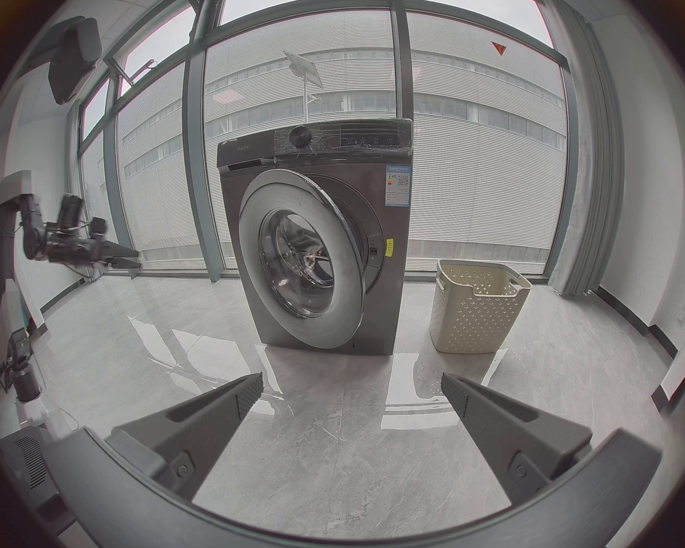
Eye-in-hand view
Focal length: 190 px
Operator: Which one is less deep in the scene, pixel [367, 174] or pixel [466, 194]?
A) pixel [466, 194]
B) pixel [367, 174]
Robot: B
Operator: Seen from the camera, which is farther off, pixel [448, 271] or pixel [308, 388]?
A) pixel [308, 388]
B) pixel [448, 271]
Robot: B
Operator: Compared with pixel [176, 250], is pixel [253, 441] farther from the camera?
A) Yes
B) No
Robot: B
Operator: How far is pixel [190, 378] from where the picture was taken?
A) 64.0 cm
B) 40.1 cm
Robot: A
